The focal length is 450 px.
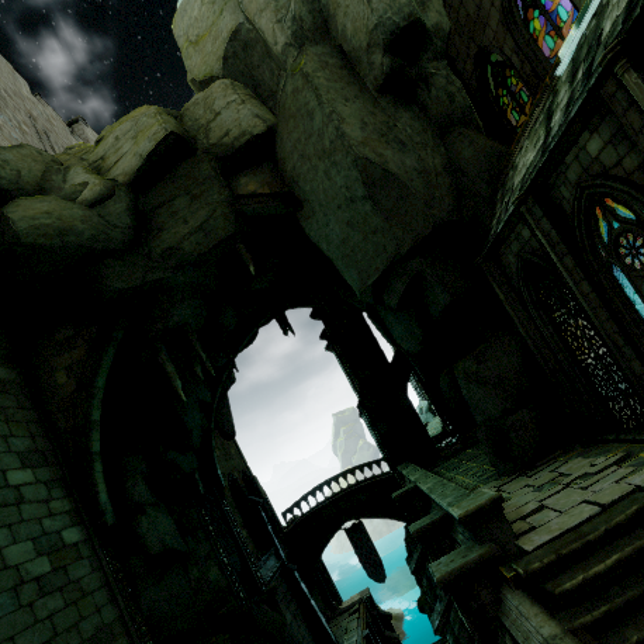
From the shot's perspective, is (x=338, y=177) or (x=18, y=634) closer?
(x=18, y=634)

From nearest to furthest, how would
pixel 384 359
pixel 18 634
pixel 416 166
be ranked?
pixel 18 634, pixel 416 166, pixel 384 359

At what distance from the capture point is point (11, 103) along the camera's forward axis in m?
22.4

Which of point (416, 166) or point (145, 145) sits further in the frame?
point (145, 145)

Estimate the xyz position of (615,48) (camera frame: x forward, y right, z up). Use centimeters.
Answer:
(580, 377, 345)

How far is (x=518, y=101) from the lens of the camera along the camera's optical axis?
14.9 m

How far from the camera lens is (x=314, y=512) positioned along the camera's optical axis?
3050cm

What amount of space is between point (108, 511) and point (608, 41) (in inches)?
601

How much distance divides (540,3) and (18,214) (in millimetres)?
14663

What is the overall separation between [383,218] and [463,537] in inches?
335

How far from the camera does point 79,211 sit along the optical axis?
13482 millimetres

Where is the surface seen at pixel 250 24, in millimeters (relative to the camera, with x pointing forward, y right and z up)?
(15397, -2101, 9225)

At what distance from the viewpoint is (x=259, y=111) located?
48.4ft

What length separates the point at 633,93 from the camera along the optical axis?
19.0 feet

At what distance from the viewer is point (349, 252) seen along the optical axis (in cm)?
1403

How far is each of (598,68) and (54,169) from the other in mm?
14113

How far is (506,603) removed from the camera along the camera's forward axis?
21.8ft

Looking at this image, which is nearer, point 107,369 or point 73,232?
point 73,232

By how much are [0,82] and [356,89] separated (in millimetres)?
18312

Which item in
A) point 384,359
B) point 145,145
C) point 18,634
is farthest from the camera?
point 384,359

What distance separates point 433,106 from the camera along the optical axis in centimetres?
1346

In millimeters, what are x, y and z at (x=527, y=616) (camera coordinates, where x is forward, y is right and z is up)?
(5816, 2959, -4217)

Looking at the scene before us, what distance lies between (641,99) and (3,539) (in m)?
13.9
